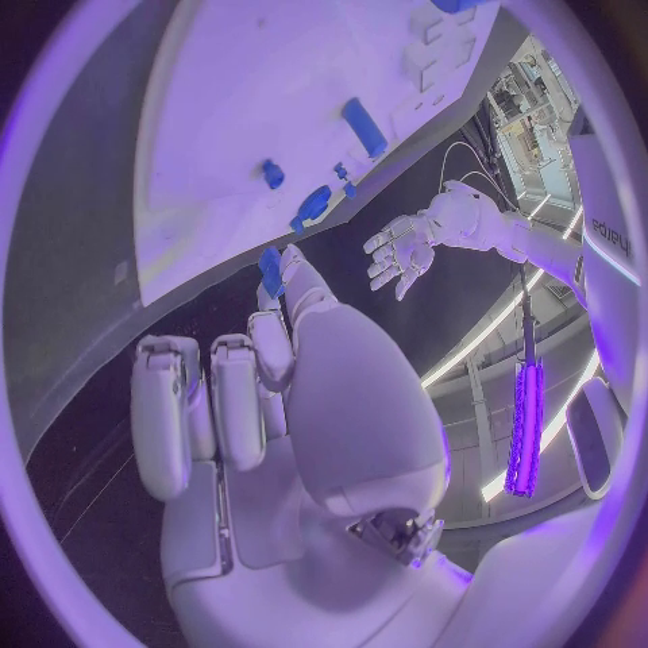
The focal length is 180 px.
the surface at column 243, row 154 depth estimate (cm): 8.5
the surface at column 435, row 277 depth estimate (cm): 105.2
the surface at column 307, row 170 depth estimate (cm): 16.8
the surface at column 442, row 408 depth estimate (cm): 245.9
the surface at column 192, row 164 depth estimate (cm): 6.4
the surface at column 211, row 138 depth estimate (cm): 5.9
